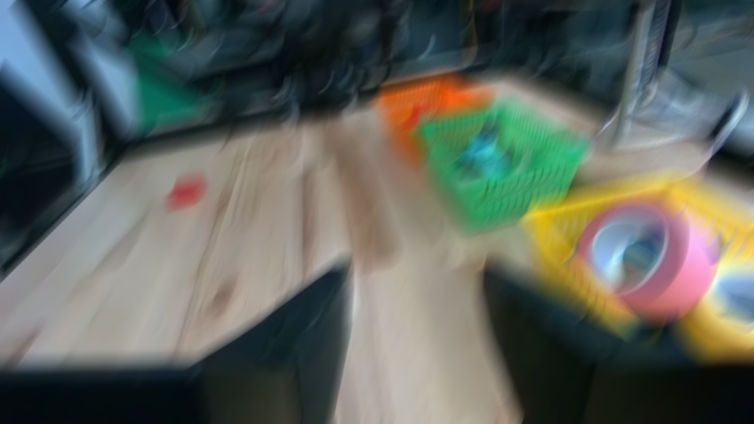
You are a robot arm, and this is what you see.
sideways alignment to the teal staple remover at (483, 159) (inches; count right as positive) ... +3.3
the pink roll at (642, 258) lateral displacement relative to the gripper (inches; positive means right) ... +5.9
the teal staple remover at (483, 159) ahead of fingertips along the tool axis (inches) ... 10.6
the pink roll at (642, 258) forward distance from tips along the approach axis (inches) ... 4.5
